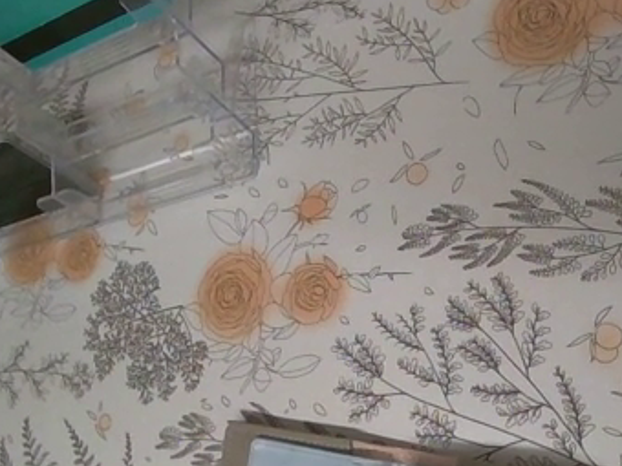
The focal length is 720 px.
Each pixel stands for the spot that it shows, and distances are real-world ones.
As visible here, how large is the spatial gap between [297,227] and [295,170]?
27mm

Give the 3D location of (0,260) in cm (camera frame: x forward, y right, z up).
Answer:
(41.7, -17.4, -1.6)

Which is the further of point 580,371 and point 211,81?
point 211,81

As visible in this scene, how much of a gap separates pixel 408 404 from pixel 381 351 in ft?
0.078

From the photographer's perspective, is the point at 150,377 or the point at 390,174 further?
the point at 150,377

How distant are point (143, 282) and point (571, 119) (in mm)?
210

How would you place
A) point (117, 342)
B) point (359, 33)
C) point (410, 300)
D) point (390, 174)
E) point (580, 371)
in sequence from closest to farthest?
point (580, 371), point (410, 300), point (390, 174), point (359, 33), point (117, 342)

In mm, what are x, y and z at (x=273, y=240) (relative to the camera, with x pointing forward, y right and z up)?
(317, -16, -4)

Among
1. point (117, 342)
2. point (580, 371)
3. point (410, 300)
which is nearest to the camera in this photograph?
point (580, 371)

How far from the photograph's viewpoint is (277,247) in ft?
1.032

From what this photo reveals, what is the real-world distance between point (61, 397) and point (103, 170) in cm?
11.8

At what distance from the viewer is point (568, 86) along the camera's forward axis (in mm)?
262

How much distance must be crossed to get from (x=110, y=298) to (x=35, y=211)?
0.076 metres

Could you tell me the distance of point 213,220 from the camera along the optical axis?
0.339 m

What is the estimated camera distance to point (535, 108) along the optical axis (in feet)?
0.877

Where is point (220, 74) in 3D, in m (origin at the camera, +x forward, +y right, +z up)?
(0.361, -0.043, 0.077)

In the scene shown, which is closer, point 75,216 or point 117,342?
point 117,342

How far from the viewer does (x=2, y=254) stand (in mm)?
417

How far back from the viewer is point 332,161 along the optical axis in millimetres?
311

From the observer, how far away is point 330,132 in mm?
316

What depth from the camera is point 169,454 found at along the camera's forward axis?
316 millimetres

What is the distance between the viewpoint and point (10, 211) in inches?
15.67

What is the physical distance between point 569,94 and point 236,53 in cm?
16.7
